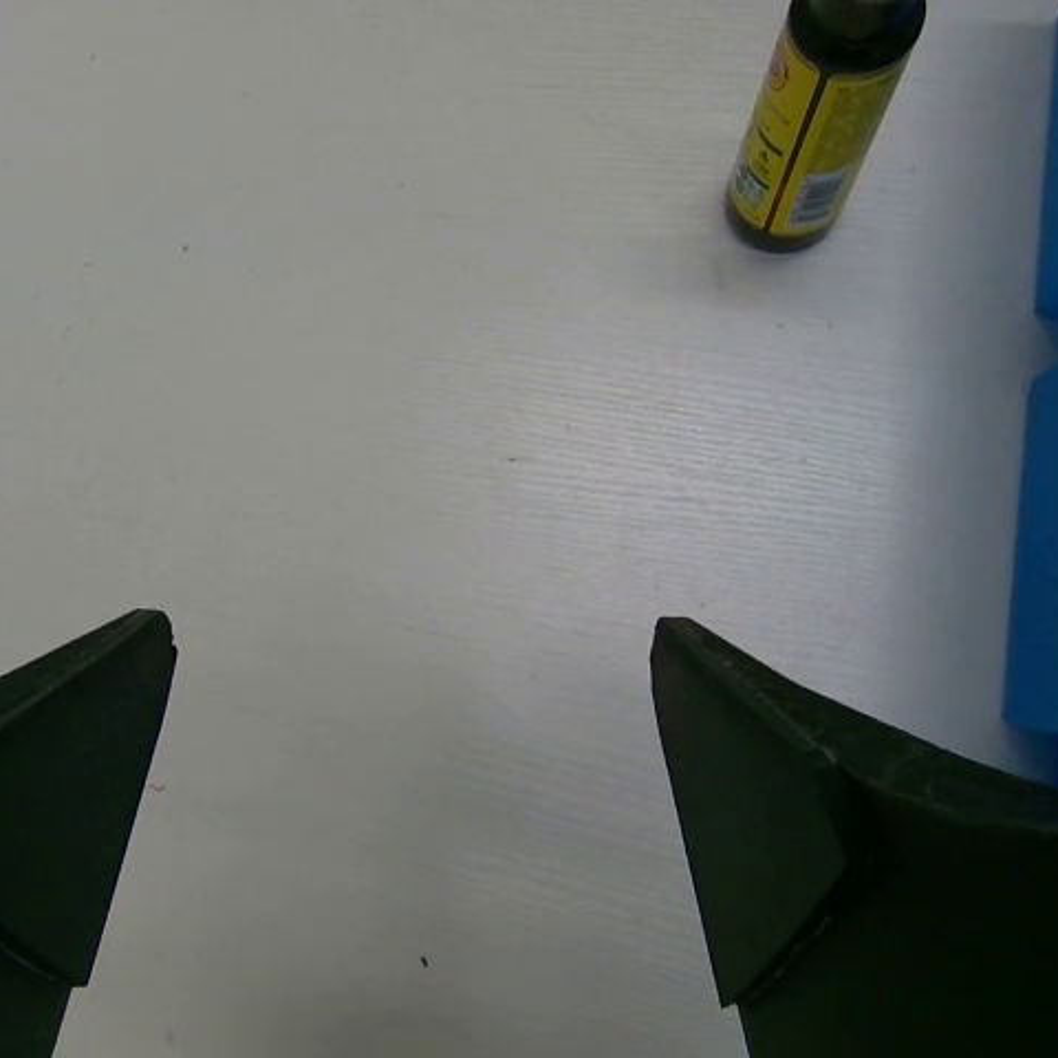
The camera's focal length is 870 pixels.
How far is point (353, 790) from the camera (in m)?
0.337
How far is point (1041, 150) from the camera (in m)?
0.331
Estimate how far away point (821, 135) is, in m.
0.272
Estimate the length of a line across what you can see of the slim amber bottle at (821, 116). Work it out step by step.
True span ≈ 3.8 cm
Endpoints: (761, 95), (873, 135)
Apparent span = sqrt((873 - 761)^2 + (135 - 95)^2) = 119 px
